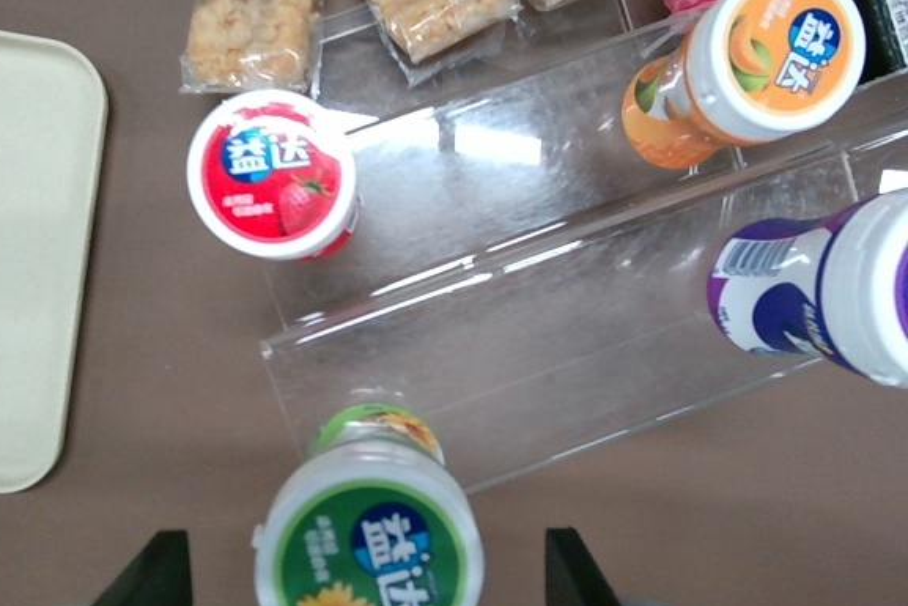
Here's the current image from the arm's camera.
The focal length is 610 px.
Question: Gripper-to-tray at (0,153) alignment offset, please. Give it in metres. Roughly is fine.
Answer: left: 0.24 meters; up: 0.13 meters

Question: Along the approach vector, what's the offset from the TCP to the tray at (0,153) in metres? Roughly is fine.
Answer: 0.22 meters

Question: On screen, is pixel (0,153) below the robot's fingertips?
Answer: no

